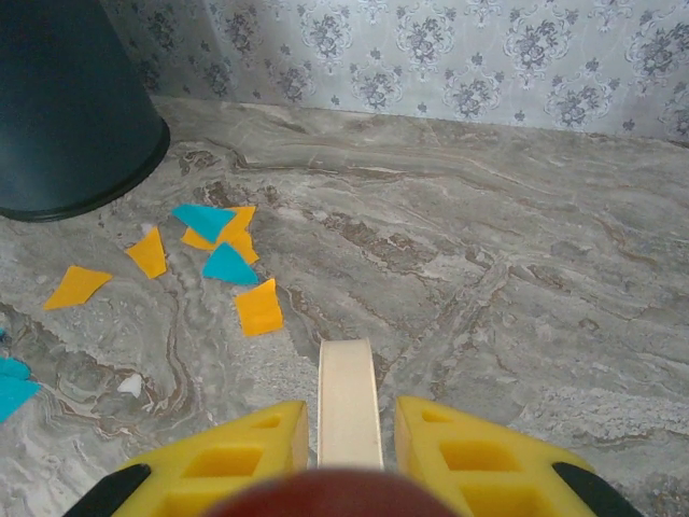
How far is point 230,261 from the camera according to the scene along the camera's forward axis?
0.416 meters

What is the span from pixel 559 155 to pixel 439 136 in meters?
0.136

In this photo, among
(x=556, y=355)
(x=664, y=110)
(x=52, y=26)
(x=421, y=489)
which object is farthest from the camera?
(x=664, y=110)

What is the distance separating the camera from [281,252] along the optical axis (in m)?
0.419

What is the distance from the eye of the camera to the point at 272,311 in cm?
37.5

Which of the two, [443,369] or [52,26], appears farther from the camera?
[52,26]

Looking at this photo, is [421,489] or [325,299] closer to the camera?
[421,489]

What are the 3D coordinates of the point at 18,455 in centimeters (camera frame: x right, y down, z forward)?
(-24.9, 14.9, 31.7)

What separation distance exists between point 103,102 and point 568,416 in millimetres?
529

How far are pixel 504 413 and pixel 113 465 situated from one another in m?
0.287

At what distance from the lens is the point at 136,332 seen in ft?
1.233

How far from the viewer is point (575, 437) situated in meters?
0.286

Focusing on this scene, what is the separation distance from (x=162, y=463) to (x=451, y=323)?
1.022 feet

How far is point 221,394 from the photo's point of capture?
1.087ft

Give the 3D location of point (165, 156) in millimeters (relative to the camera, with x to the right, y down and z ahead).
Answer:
(-233, -132, 540)

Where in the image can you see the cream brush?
[347, 376]

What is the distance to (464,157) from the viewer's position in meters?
0.481

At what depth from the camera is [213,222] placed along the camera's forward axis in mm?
454
